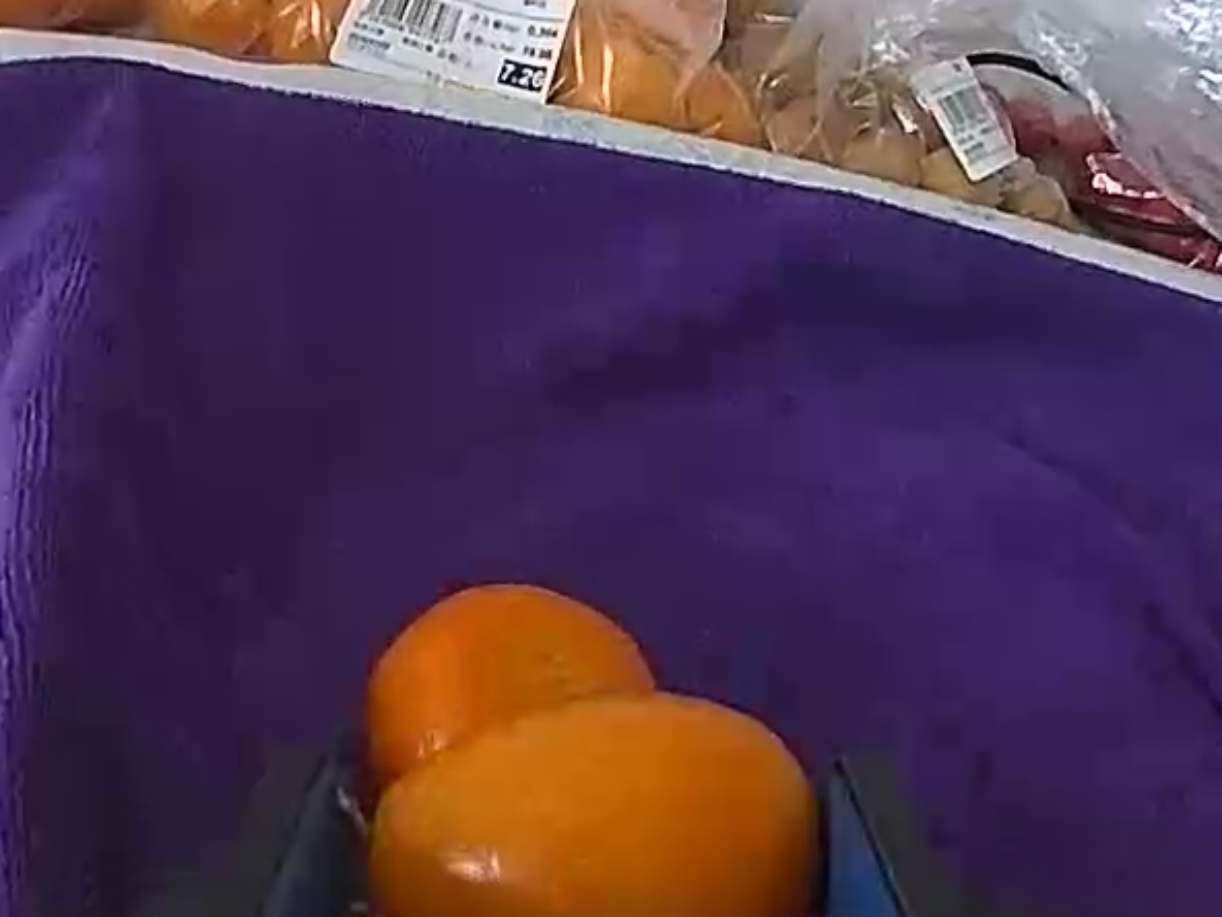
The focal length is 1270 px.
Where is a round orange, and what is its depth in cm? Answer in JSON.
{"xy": [502, 666], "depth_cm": 16.2}
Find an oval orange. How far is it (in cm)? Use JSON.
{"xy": [601, 856], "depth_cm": 10.1}
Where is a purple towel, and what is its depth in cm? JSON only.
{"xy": [704, 397], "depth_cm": 26.1}
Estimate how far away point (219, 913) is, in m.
0.09
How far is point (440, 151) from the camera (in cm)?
24.8
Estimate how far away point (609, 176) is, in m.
0.26
